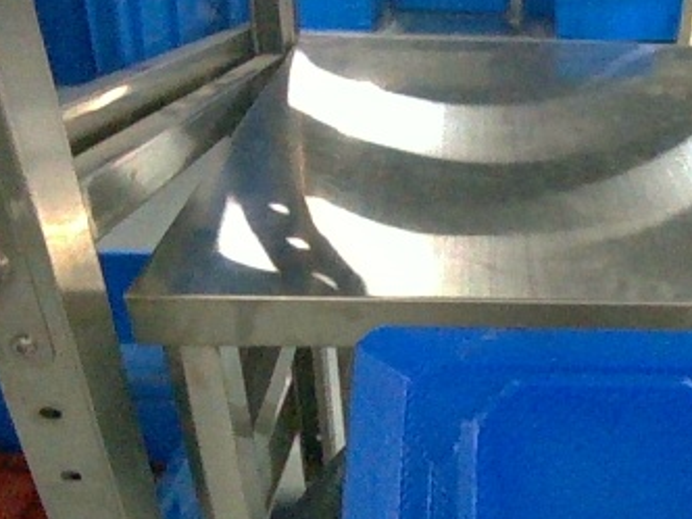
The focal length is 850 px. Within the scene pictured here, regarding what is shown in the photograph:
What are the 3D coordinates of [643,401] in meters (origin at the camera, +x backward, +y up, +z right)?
(-0.072, -0.013, 0.026)

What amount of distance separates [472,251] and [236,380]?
0.19 metres

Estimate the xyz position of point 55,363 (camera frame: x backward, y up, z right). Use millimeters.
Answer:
(-488, -57, -155)

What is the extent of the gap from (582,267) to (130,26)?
1.579 feet

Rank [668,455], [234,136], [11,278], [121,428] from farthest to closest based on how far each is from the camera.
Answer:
1. [234,136]
2. [121,428]
3. [11,278]
4. [668,455]

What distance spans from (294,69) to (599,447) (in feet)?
3.04

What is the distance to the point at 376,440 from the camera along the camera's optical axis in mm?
76

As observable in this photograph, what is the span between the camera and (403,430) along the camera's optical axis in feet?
0.25

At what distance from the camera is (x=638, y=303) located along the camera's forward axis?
0.52m

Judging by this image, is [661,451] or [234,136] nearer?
[661,451]

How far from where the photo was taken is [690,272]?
54.4 cm

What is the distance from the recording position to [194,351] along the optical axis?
56.7 centimetres

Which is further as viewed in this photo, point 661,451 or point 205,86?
point 205,86

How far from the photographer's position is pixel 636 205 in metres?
0.64

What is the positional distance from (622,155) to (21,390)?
1.678 feet

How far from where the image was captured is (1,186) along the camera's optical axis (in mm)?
435

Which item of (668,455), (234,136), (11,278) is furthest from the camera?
(234,136)

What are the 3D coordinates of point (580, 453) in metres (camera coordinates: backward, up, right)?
(-0.071, -0.017, 0.020)

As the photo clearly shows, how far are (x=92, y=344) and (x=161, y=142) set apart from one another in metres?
0.21

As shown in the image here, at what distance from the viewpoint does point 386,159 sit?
0.75 metres

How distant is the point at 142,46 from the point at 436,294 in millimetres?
436

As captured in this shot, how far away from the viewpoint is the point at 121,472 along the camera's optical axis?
0.54 m

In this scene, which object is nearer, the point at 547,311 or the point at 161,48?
the point at 547,311
